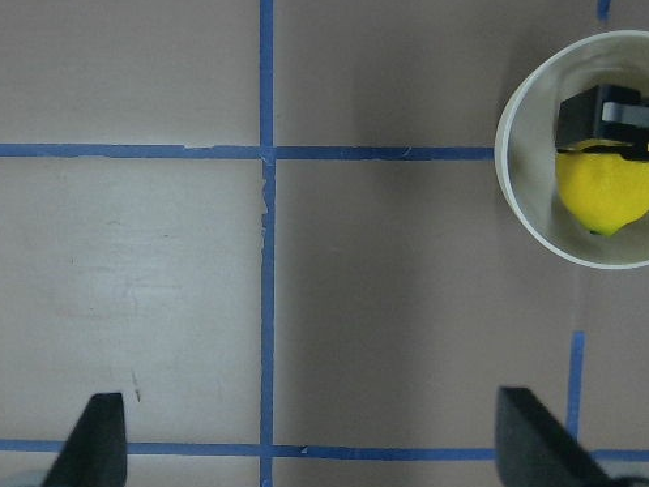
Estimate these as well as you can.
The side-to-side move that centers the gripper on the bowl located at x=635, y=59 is 241 millimeters right.
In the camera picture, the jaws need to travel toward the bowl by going up.
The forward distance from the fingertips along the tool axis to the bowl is 267 millimeters.
